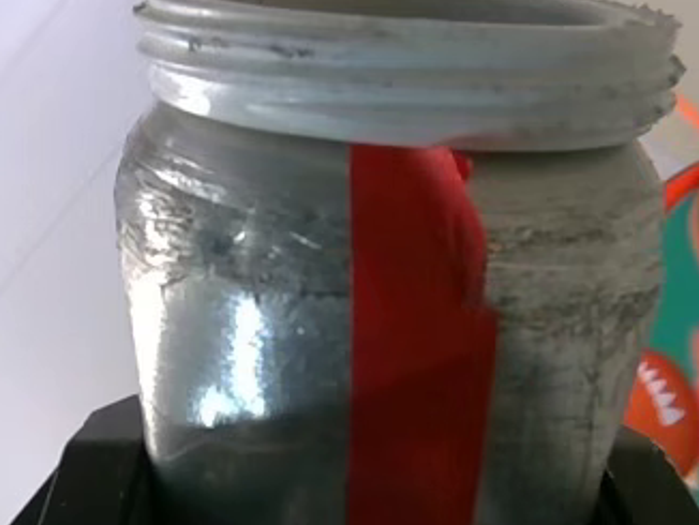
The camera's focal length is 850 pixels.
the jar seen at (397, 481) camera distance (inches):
2.5
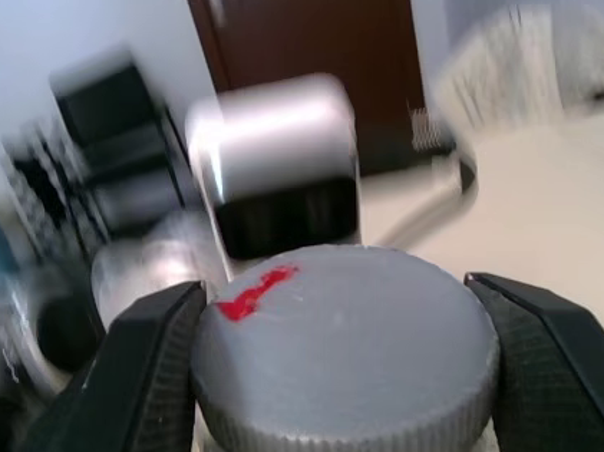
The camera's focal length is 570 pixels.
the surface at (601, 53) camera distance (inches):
43.7
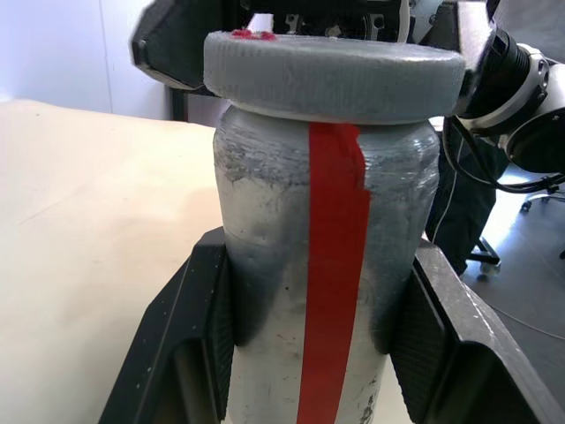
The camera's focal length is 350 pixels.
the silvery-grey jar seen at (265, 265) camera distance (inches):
2.6
